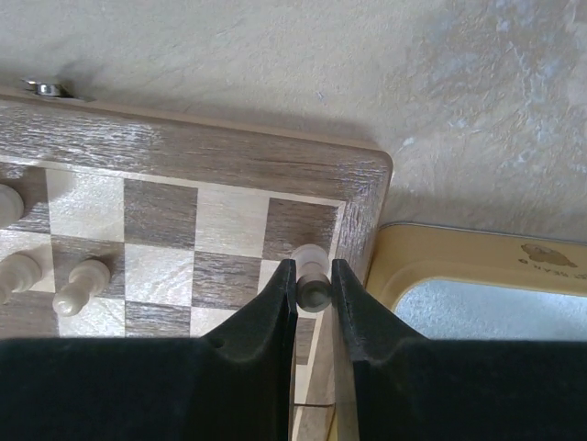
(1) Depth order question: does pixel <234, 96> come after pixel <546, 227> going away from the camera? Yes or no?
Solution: no
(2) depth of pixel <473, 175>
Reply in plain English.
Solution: I'd estimate 0.202 metres.
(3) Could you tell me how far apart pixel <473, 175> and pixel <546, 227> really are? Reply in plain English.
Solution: 0.058 metres or so.
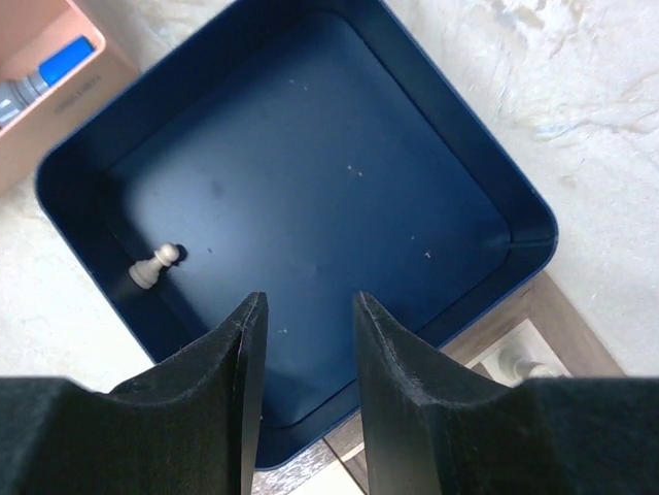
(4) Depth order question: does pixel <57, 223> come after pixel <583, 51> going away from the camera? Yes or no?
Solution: no
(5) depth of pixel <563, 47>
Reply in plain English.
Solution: I'd estimate 0.261 metres.
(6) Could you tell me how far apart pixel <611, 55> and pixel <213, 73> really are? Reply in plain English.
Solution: 0.226 metres or so.
